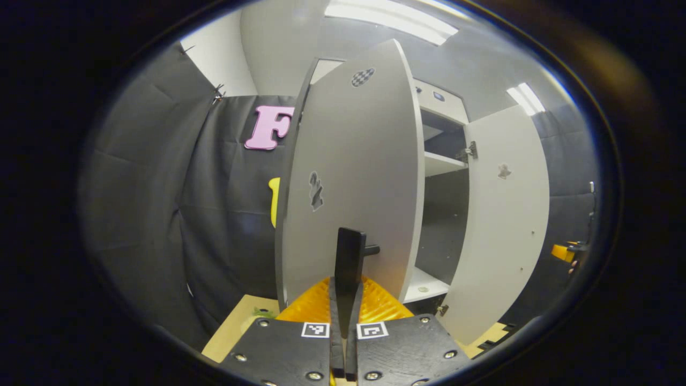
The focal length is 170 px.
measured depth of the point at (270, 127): 29.3 in
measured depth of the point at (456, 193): 15.2 in
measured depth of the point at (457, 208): 14.9 in
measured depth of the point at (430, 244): 18.5 in
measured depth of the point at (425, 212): 20.5 in
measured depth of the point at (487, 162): 10.7 in
